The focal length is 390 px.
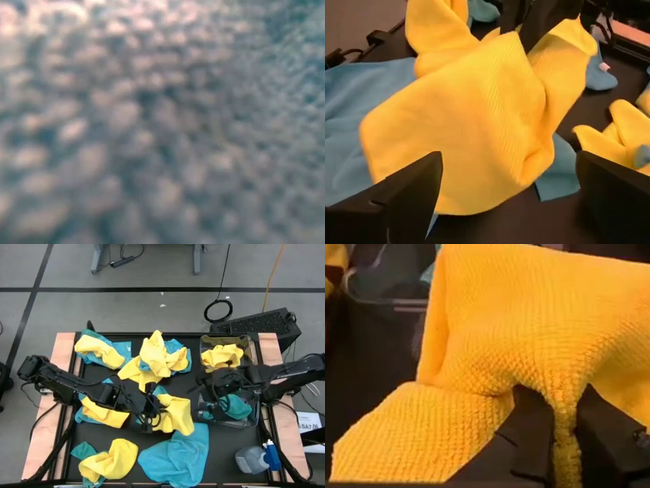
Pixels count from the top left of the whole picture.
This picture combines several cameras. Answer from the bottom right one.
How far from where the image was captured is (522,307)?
11.5 centimetres

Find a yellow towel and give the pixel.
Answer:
(579,337)

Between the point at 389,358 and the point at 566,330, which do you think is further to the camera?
the point at 389,358

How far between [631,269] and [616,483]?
0.282 ft

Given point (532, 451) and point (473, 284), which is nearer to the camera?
point (532, 451)

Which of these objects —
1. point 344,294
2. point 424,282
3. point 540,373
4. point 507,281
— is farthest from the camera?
point 344,294

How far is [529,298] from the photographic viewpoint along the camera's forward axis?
118 millimetres

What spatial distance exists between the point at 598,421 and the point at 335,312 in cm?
42.3

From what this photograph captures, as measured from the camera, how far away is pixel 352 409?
37.4 cm

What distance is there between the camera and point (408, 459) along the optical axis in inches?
3.94

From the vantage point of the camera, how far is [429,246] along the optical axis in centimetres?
44.4

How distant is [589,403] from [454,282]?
70mm

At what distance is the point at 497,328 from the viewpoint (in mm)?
111

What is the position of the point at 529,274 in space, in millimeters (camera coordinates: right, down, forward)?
(14, -30, 125)

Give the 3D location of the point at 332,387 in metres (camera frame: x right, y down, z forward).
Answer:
(-0.150, 0.020, 0.396)

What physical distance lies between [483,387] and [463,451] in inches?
0.73

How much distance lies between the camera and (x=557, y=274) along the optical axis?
12.3cm

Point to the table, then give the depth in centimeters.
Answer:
(376, 361), 40.1 centimeters

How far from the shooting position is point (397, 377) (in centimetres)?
38.4
